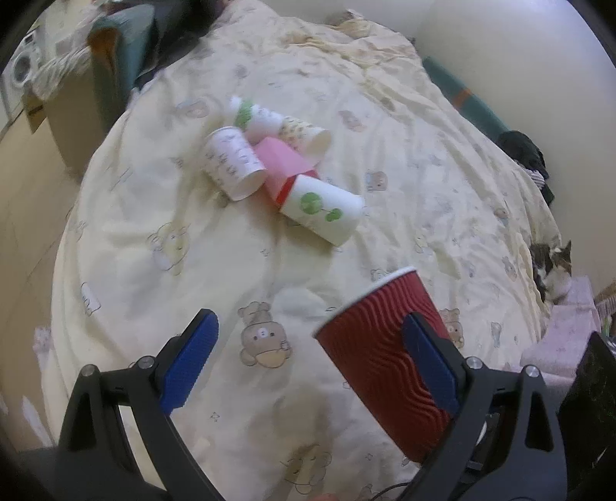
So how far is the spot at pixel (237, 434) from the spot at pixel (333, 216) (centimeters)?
It's about 24.1 centimeters.
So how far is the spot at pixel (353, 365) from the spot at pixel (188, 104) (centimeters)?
It's about 39.0 centimeters.
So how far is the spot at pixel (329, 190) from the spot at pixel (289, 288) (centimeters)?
It's about 11.8 centimeters.
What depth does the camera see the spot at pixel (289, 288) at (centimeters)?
It's 25.8 centimeters away.
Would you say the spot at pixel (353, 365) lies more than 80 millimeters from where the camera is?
yes
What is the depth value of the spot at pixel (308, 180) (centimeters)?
The camera is 25.8 centimeters from the spot at pixel (308, 180).
